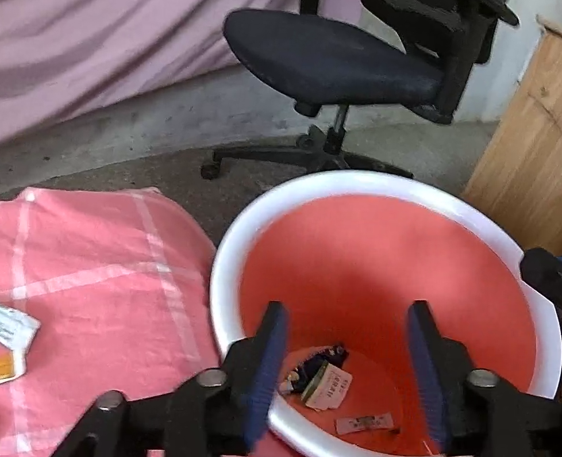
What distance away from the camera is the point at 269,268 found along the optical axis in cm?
29.9

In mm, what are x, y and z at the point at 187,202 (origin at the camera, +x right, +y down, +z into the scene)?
(-264, -72, 967)

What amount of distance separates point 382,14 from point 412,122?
33.41 inches

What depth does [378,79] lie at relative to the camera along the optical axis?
51.1 cm

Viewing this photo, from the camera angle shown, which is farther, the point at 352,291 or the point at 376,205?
the point at 352,291

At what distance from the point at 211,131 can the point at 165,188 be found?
27.3 centimetres

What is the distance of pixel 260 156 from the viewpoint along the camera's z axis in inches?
39.47

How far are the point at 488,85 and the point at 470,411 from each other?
6.901 ft

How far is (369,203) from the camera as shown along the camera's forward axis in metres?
0.338

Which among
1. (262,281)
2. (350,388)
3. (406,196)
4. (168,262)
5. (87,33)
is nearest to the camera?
(168,262)

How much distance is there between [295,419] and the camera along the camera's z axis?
0.554 ft

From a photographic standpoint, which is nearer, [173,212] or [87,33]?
[173,212]

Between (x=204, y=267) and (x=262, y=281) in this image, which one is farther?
(x=262, y=281)

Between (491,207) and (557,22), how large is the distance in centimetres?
200.1

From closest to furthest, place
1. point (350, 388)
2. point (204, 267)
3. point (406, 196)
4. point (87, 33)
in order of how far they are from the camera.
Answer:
point (204, 267) < point (406, 196) < point (350, 388) < point (87, 33)

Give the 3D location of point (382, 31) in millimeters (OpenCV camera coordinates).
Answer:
(314, -654, 1001)

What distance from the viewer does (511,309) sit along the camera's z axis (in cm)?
26.2

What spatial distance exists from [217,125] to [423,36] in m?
0.703

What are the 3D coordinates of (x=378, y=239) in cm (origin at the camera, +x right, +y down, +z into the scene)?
(10.1, 1.2, 35.7)

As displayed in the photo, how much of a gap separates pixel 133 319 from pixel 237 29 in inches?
26.03

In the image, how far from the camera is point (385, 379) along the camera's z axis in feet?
1.543

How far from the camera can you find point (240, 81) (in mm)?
1056

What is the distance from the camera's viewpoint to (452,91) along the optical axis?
52.8cm
